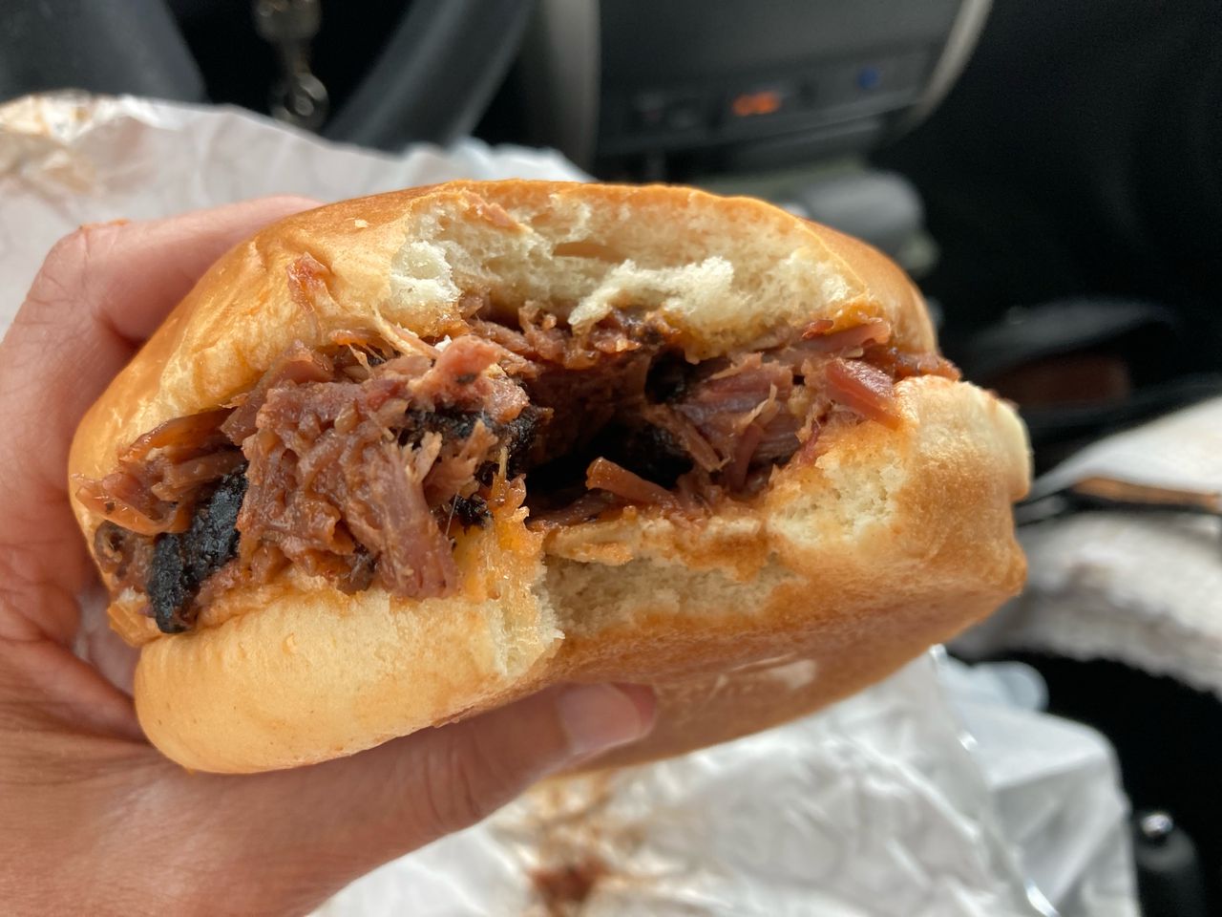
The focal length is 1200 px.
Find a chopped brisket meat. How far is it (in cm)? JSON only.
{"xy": [468, 450], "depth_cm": 12.7}
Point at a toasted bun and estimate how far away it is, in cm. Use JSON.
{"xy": [605, 577], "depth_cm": 14.7}
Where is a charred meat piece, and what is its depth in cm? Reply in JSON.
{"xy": [195, 555], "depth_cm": 13.9}
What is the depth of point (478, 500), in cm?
13.2
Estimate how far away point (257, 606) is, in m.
0.134
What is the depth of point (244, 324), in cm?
12.9
